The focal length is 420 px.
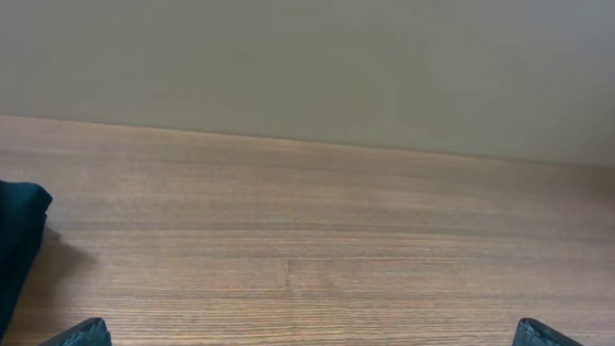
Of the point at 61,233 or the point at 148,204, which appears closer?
the point at 61,233

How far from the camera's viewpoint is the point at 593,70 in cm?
64.0

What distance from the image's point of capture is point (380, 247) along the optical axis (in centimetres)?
42.1

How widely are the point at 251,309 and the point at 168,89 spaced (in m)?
0.36

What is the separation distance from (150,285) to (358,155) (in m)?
0.37

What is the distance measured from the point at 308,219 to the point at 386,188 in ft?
0.45

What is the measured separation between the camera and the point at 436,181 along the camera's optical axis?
58.2cm

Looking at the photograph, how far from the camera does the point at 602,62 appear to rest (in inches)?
24.96

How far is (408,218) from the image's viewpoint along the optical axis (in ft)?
1.58

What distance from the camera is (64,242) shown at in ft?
1.17

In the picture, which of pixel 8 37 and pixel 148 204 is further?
pixel 8 37

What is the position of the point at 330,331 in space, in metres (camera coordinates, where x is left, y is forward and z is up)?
(-0.018, 0.313, -0.123)

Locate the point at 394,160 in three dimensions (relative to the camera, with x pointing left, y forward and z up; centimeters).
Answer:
(-13.0, 61.8, 1.8)

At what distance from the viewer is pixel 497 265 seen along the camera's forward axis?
0.42 meters

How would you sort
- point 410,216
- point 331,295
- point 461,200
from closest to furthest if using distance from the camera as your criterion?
1. point 331,295
2. point 410,216
3. point 461,200

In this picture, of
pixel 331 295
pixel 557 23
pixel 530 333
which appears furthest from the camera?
pixel 557 23

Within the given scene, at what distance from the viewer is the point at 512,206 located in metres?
0.55

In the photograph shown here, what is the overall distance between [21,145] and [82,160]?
0.08 meters

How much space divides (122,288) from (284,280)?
12.9cm

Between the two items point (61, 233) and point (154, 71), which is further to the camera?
point (154, 71)

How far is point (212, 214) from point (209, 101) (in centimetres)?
21.6

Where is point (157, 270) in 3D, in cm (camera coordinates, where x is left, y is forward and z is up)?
(12.5, 34.3, -8.1)

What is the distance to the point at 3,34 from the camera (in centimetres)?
50.4
